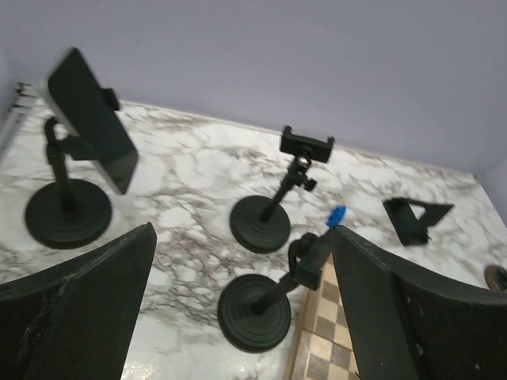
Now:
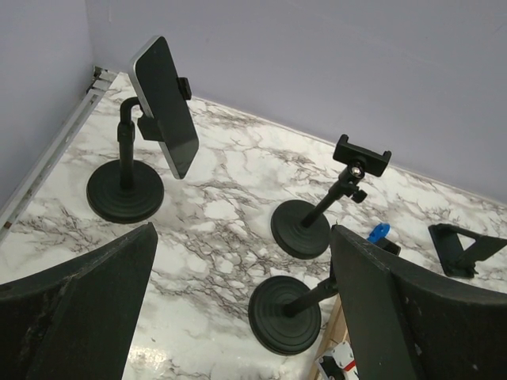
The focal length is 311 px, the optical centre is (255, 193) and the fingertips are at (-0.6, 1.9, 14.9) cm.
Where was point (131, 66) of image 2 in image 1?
[45, 84]
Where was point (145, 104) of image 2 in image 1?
[67, 123]
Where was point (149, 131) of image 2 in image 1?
[77, 150]
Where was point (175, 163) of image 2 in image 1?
[114, 179]
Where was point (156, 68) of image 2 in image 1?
[73, 83]
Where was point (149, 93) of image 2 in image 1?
[69, 111]
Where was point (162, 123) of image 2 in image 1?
[90, 140]
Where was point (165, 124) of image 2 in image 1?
[94, 141]
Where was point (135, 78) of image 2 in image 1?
[50, 97]
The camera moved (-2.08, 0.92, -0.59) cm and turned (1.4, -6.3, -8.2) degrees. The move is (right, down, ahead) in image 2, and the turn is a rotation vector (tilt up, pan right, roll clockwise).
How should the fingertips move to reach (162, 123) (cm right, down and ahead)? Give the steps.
Match in image 1: (90, 140)
Lens distortion: small
Corrected for the turn = (90, 140) rotated by (-1.4, 6.3, 8.2) degrees = (140, 131)
Parallax in x = 140 - 162 = -22 px
Pixels from centre = 140 - 255 = -115 px
Depth = (focal length * move right - pixels from centre * move ahead) / parallax = (311 * (-2.08) - (-115) * (-0.59)) / (-22) = (-646.88 - 67.85) / (-22) = -714.73 / (-22) = 32.5 cm
Right of the camera = (x - centre x) * depth / focal length = (162 - 255) * 32.5 / 311 = -9.7 cm
Down from the camera = (y - centre y) * depth / focal length = (123 - 193) * 32.5 / 311 = -7.3 cm
Offset = (right, down, depth) - fingertips = (-9.7, -7.3, 32.5) - (-0.6, 1.9, 14.9) = (-9.1, -9.2, 17.6) cm
Is that point where the fingertips would close? no
